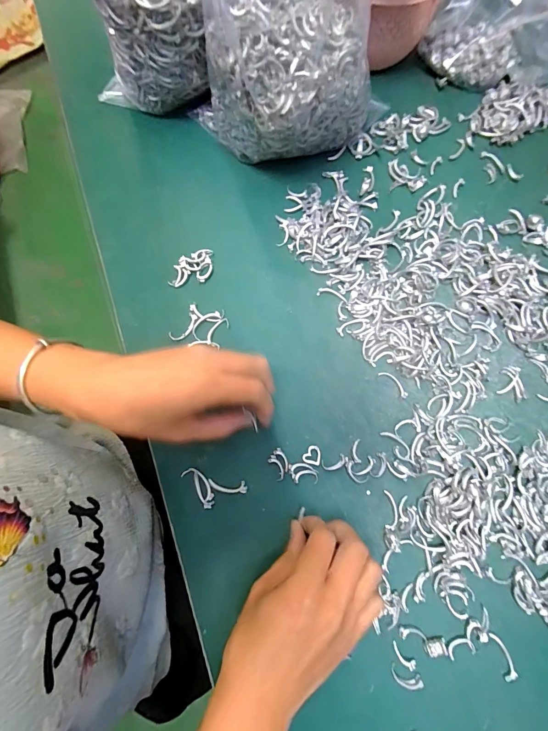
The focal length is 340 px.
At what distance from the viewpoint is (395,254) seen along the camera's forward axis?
329 mm

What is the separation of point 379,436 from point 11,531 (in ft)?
0.831

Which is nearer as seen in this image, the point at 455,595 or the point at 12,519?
the point at 12,519

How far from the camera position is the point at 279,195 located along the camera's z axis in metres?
0.346

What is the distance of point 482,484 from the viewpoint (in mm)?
274

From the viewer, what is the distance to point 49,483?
0.728ft

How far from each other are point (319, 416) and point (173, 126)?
13.67 inches

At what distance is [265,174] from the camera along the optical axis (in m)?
0.354

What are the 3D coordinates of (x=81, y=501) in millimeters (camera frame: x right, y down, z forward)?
(-135, 95, 240)

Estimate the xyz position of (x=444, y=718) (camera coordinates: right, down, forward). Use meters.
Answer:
(0.119, 0.247, 0.240)

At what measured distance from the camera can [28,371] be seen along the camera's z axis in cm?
23.5

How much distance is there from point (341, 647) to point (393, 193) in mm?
382

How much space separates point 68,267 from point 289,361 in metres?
1.079

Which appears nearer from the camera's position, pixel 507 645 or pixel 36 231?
pixel 507 645

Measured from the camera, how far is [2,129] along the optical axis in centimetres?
122.2

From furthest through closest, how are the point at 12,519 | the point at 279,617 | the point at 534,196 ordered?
the point at 534,196
the point at 279,617
the point at 12,519

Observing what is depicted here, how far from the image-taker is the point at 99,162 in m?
0.351

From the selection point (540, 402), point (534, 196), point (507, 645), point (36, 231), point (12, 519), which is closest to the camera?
point (12, 519)

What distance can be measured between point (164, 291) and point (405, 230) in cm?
24.0

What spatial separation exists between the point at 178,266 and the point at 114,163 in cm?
13.5

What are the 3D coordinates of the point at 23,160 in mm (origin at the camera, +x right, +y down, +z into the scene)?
(-881, -719, 1202)

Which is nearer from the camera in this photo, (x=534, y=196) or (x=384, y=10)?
(x=384, y=10)

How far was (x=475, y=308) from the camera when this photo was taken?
0.311 meters
